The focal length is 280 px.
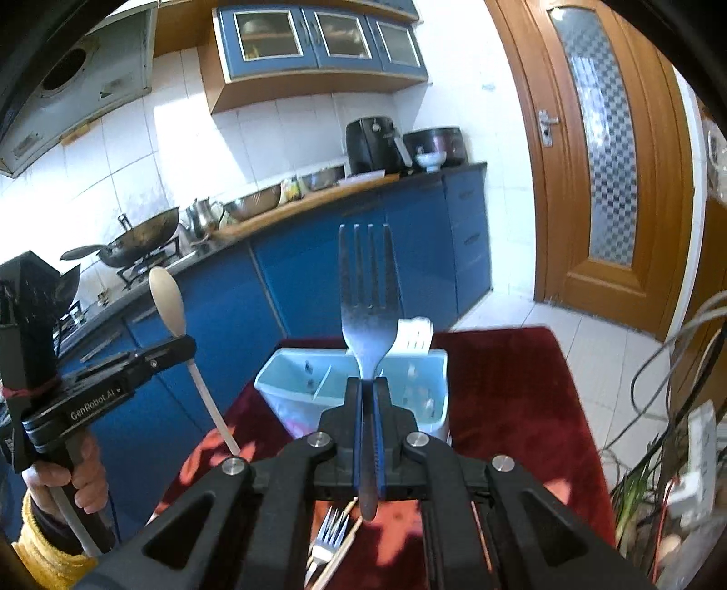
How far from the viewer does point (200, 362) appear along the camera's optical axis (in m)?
0.644

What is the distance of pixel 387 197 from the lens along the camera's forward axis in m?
0.907

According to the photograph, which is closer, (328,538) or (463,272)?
(328,538)

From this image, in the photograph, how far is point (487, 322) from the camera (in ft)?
4.598

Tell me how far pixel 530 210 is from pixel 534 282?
0.419 m

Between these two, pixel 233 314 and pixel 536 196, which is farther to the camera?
pixel 536 196

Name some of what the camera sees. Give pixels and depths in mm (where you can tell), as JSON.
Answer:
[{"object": "box", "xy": [338, 384], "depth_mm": 306}, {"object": "fork", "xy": [369, 300]}]

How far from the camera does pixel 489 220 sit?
1.412 m

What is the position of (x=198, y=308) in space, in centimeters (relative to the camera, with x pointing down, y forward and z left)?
(-1.8, 61.2, 41.5)

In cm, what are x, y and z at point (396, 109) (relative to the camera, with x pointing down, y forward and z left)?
(-130.2, 139.9, -20.3)

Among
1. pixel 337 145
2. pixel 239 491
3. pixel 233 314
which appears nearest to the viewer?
pixel 239 491

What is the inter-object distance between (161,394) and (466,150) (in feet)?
5.629

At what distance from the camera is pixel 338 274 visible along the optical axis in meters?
0.866

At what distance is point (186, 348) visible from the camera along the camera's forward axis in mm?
180

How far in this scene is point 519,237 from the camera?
1.320m

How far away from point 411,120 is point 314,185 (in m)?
0.884

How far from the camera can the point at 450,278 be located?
128.8cm

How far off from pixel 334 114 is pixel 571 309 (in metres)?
1.666
